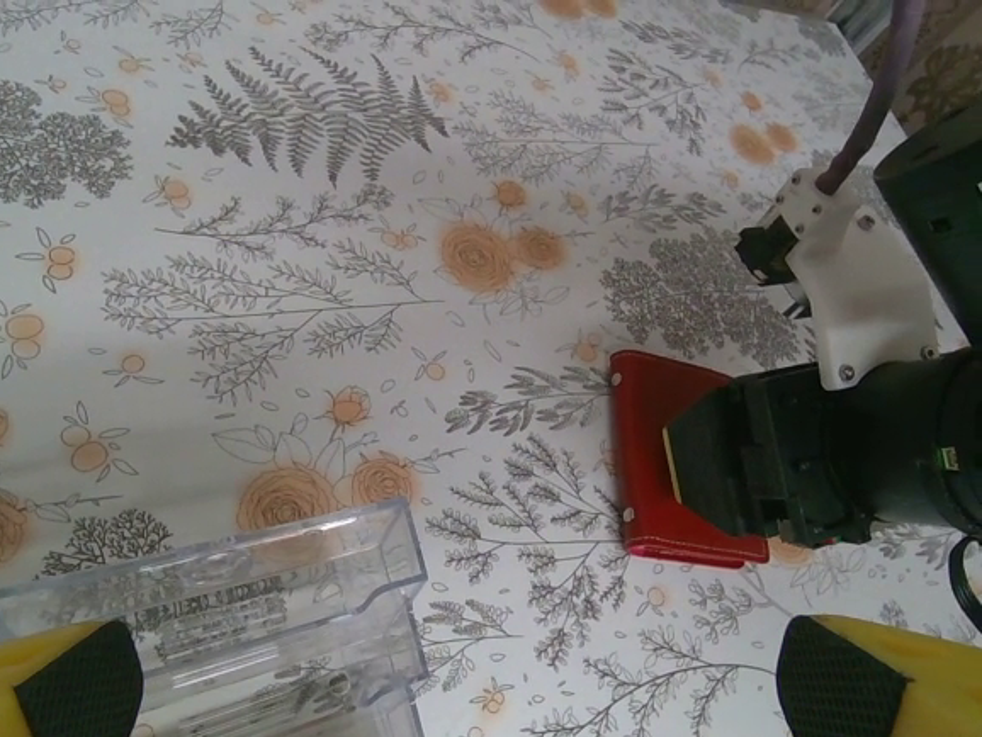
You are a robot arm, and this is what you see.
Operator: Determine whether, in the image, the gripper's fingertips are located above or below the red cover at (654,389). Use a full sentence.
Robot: The gripper's fingertips appear below the red cover at (654,389) in the image.
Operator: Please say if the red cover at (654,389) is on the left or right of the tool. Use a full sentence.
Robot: Compared with the jaws, the red cover at (654,389) is off to the right.
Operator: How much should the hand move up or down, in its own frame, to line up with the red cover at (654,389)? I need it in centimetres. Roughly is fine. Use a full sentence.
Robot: The up/down offset of the red cover at (654,389) from the tool axis, in the gripper's own frame, is 7 cm down.
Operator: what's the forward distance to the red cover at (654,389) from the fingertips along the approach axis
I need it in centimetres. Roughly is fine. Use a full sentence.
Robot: The axial distance from the jaws to the red cover at (654,389) is 24 cm.
